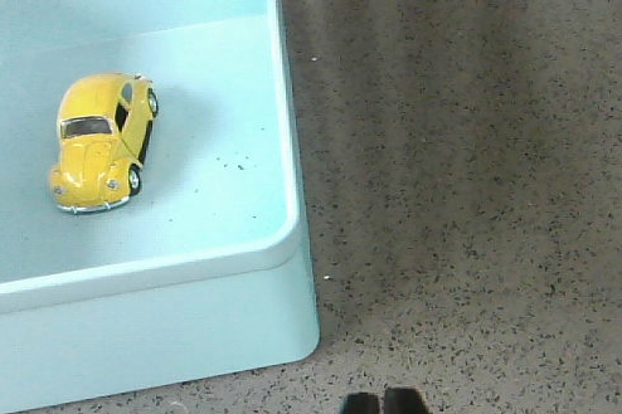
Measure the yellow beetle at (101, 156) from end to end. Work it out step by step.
Real size ≈ 8.7 cm
Opposite edges: (94, 210), (113, 73)
Size in the image = √((113 − 94)² + (210 − 73)²) = 138 px
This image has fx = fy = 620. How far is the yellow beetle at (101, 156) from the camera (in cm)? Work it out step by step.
Depth = focal length × real size ÷ size in the image = 620 × 8.7 ÷ 138 = 39.1 cm
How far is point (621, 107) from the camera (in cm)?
38.9
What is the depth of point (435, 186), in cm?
36.3
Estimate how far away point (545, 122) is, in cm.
38.7
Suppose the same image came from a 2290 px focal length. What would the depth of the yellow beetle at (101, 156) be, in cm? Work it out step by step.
Depth = focal length × real size ÷ size in the image = 2290 × 8.7 ÷ 138 = 144.4 cm
